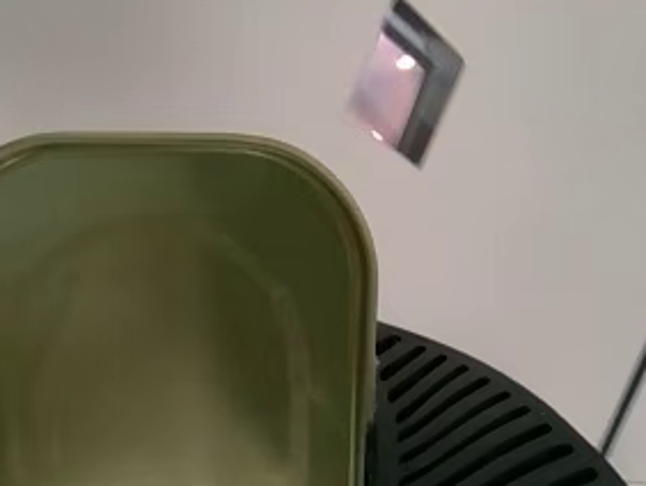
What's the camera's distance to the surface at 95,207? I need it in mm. Its depth is about 104 mm.
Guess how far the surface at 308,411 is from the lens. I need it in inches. It's about 4.3 in away.
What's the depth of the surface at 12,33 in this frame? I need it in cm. Roughly 25.0 cm.
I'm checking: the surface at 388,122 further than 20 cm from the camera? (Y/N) Y
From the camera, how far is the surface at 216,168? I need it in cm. I'd estimate 10.5 cm.
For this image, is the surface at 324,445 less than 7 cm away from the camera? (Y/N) N
